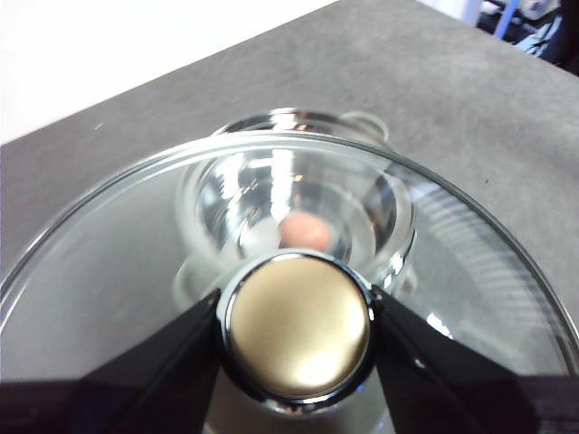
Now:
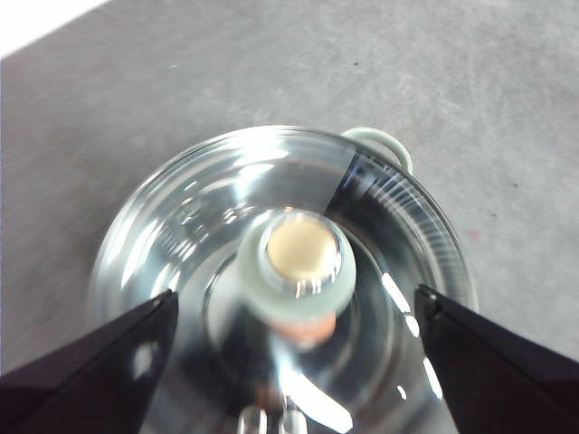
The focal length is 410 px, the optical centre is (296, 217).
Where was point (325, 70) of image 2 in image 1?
[341, 105]
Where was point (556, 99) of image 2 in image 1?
[524, 126]
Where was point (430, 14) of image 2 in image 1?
[423, 72]
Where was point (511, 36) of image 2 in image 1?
[488, 85]
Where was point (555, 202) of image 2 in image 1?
[520, 192]
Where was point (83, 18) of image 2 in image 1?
[176, 73]
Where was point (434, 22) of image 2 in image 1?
[426, 76]
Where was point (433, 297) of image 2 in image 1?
on the gripper
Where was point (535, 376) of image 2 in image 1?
on the gripper
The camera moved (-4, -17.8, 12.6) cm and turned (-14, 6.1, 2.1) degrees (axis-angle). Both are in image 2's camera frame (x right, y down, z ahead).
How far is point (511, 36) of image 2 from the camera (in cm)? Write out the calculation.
Same point in image 1: (488, 85)
Lens distortion: small
Without the rotation = (488, 85) rotated by (14, -6.1, -2.1) degrees = (449, -35)
Disparity in y = -35 - 36 = -71 px
Pixels from centre = -35 - 217 = -252 px
Depth = (focal length * move down - pixels from centre * move ahead) / disparity = (410 * (-17.8) - (-252) * 12.6) / (-71) = (-7298 - (-3175.2)) / (-71) = -4122.8 / (-71) = 58.1 cm
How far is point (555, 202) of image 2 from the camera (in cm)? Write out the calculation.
Same point in image 1: (520, 192)
Lens distortion: small
Without the rotation = (520, 192) rotated by (14, -6.1, -2.1) degrees = (472, 84)
Disparity in y = 84 - 202 = -118 px
Pixels from centre = 84 - 217 = -133 px
Depth = (focal length * move down - pixels from centre * move ahead) / disparity = (410 * (-17.8) - (-133) * 12.6) / (-118) = (-7298 - (-1675.8)) / (-118) = -5622.2 / (-118) = 47.6 cm
